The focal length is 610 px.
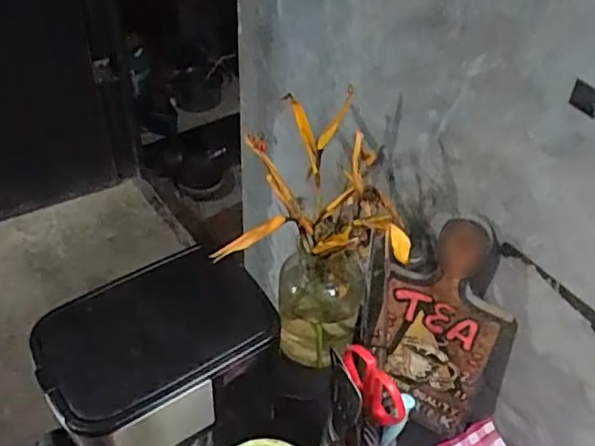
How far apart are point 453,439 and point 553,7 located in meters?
0.51

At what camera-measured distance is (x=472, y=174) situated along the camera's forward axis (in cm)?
62.8

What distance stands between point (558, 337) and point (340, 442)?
239 mm

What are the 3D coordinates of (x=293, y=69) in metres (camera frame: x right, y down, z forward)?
(-0.006, -0.219, 0.873)

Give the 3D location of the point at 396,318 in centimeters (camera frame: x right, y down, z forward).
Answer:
(11.4, 11.0, 70.6)

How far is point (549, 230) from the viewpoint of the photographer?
1.857 feet

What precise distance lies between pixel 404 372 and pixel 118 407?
373 mm

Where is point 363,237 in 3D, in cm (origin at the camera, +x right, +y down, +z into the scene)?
(6.1, 1.3, 56.4)

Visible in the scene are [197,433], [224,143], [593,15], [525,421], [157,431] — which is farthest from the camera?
[224,143]

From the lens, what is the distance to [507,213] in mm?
604

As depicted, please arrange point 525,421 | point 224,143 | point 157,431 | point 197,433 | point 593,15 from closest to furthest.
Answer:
point 593,15 → point 157,431 → point 197,433 → point 525,421 → point 224,143

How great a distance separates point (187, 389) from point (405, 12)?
0.42m

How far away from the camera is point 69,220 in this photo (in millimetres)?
2046

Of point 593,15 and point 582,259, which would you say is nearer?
point 593,15

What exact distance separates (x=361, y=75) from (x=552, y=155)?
26.6 centimetres

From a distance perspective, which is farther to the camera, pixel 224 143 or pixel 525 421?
pixel 224 143

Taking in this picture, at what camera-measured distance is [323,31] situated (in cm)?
79.2

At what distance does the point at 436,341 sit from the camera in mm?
696

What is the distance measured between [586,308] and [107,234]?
156.4 centimetres

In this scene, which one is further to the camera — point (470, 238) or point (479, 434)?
point (479, 434)

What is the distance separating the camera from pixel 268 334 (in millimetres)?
536

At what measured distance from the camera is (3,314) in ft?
5.60

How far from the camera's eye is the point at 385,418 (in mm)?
556
